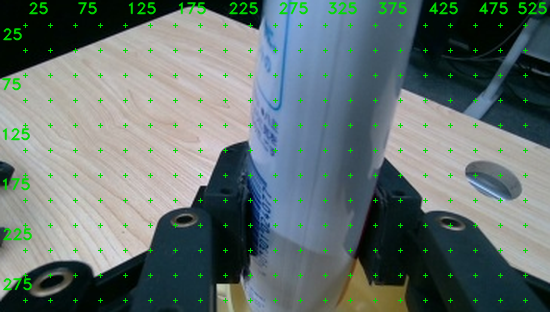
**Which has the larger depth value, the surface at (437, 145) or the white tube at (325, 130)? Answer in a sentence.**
Of the surface at (437, 145) and the white tube at (325, 130), the one with the larger depth is the surface at (437, 145).

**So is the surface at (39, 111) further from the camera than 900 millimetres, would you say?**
no

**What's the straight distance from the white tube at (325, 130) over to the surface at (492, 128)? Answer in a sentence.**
From the white tube at (325, 130) to the surface at (492, 128) it is 388 millimetres.

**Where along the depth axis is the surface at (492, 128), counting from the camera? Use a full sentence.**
The camera's distance to the surface at (492, 128) comes out to 365 millimetres.

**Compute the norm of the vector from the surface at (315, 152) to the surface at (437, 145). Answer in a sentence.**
The direct distance between the surface at (315, 152) and the surface at (437, 145) works out to 329 millimetres.

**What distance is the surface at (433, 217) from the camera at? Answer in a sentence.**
Seen from the camera, the surface at (433, 217) lies at a depth of 73 millimetres.

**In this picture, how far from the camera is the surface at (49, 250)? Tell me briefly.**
The surface at (49, 250) sits 256 millimetres from the camera.

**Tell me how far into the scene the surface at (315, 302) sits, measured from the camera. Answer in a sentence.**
The range from the camera to the surface at (315, 302) is 87 millimetres.

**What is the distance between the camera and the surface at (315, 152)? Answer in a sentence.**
The camera is separated from the surface at (315, 152) by 62 millimetres.

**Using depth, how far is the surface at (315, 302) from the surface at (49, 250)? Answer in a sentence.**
The direct distance between the surface at (315, 302) and the surface at (49, 250) works out to 259 millimetres.

